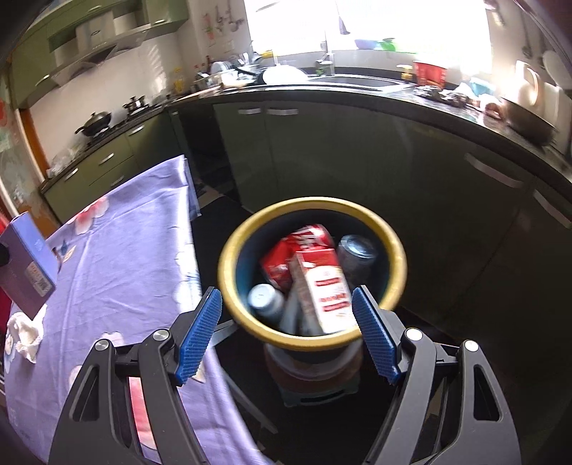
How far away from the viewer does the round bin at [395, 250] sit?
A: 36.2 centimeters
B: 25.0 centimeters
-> B
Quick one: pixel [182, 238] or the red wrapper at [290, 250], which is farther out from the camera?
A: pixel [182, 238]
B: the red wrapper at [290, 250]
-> B
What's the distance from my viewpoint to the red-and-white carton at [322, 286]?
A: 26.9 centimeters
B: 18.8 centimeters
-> A
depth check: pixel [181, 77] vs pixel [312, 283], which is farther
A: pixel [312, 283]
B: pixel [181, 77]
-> B
